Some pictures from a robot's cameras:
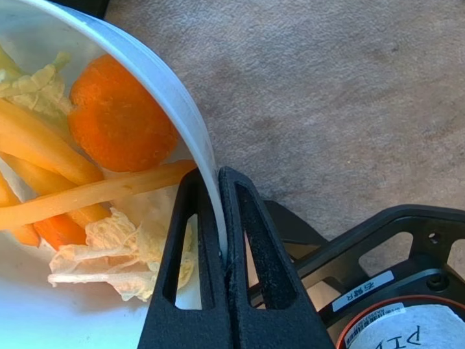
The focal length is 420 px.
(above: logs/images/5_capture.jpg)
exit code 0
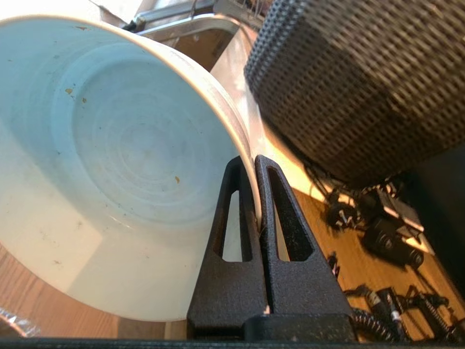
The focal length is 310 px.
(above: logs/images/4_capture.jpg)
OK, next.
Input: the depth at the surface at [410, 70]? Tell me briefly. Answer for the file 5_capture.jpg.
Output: Looks like 28.4 inches.
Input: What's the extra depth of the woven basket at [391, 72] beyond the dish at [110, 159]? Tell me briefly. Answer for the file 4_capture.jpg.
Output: 7.9 inches farther.
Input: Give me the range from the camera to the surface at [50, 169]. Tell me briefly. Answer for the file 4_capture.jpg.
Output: Roughly 6.2 inches.
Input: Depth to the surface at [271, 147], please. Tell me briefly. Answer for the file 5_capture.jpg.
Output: Looks like 30.1 inches.
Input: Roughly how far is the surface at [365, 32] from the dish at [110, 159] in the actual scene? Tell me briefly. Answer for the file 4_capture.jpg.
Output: About 13.2 inches, straight-line.
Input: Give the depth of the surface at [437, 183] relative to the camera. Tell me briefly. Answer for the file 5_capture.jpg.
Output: 31.1 inches, roughly.
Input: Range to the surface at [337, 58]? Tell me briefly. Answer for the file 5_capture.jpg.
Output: Depth: 28.1 inches.
